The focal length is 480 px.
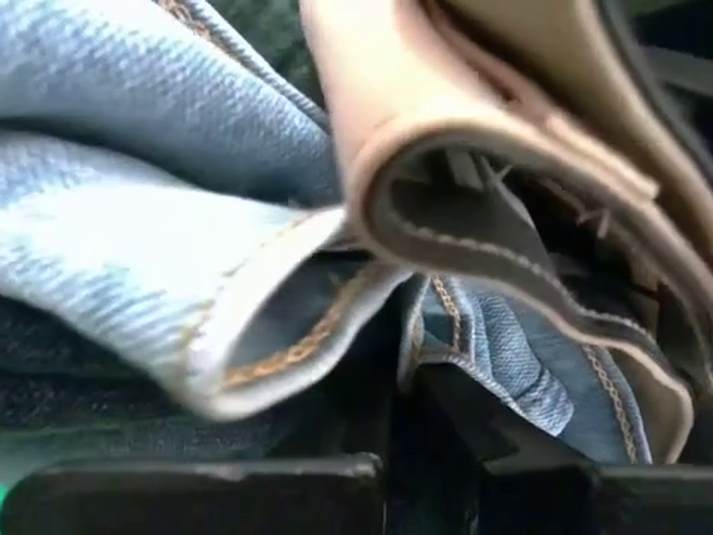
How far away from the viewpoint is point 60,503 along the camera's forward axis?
3.6 centimetres

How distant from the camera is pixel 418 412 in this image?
84 mm

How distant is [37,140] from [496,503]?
8.1cm

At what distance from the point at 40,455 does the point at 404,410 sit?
0.074 metres

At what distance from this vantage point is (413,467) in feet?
0.283

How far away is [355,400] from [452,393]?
0.015m

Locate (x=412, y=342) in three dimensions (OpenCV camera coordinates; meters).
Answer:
(0.010, 0.014, 0.092)

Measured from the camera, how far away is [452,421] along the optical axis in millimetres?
66

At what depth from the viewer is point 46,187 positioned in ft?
0.231

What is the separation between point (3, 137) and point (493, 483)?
0.085 meters

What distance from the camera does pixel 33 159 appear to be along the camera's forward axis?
72 mm

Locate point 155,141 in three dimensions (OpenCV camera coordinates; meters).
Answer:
(-0.032, -0.020, 0.075)

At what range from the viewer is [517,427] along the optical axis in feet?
0.211

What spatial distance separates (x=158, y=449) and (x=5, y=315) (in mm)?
39

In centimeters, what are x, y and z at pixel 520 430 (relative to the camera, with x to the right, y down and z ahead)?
(2.2, 2.2, 6.4)

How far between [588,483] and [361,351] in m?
0.057

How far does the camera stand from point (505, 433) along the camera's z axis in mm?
63

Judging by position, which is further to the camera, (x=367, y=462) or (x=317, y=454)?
(x=317, y=454)

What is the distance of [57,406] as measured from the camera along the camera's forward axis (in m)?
0.089
